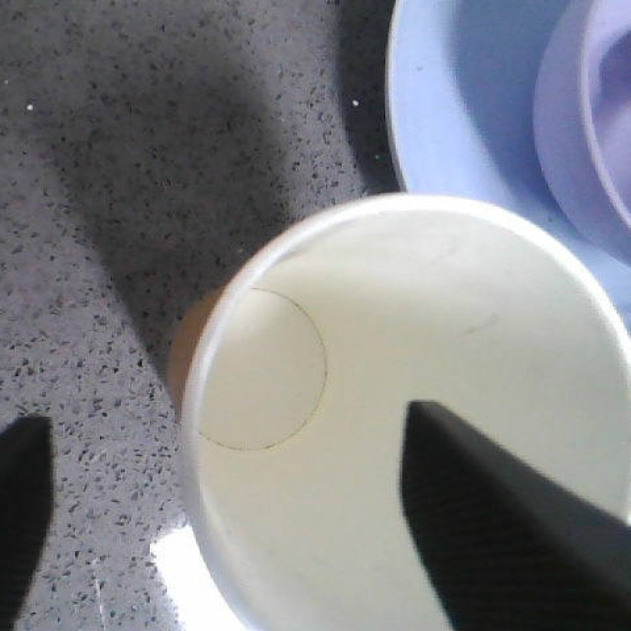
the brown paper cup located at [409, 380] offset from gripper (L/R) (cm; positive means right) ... +5
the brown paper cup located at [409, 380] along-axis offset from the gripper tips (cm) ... 6
